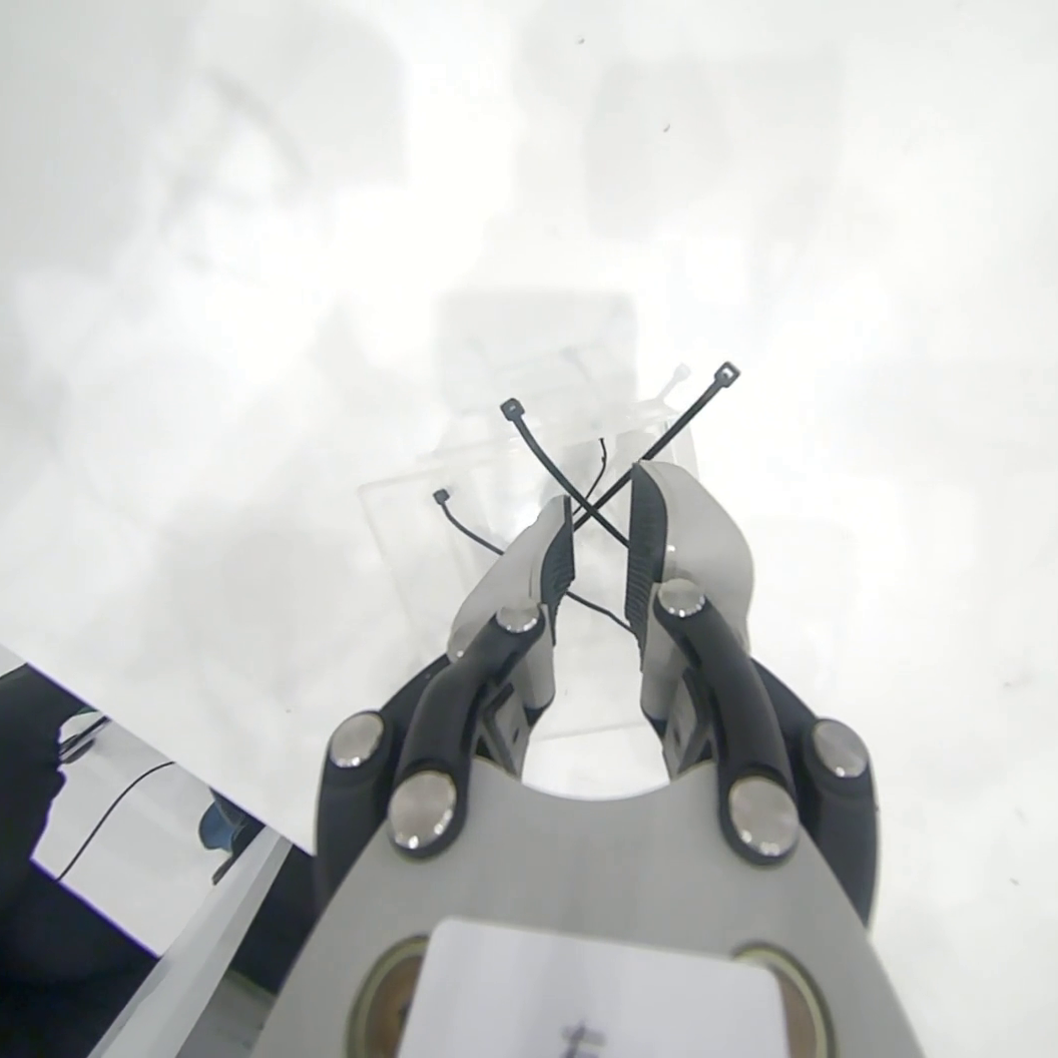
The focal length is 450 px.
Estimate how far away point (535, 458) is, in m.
0.159
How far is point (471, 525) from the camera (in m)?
0.167
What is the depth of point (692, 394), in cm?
15.0
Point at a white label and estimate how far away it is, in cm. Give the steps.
Location: (498, 990)
Edges: (417, 988), (777, 988)
Size in the image = 777 - 417 = 360 px
Real size: about 3.6 cm
Depth = focal length * real size / size in the image = 450 * 3.6 / 360 = 4.5 cm
